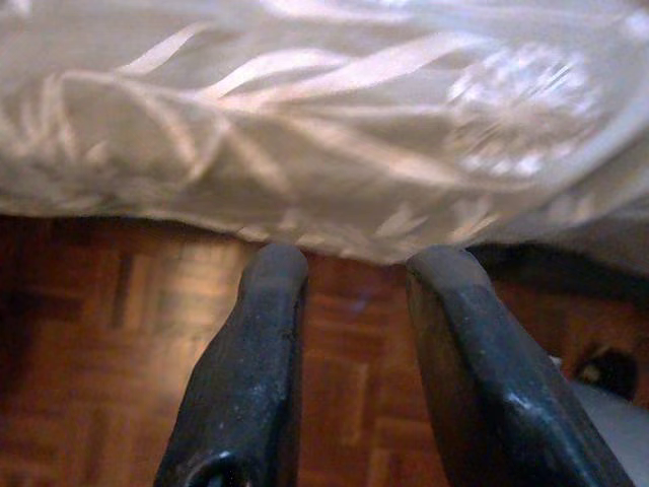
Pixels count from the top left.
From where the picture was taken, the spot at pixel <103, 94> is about 27.1 cm away.
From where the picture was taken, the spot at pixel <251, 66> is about 25.0 cm away.
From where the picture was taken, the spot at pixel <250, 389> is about 5.7 cm away.
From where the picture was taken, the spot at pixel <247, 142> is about 26.6 cm away.
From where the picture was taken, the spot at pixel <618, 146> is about 22.9 cm away.
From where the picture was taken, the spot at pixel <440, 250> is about 9.9 cm away.
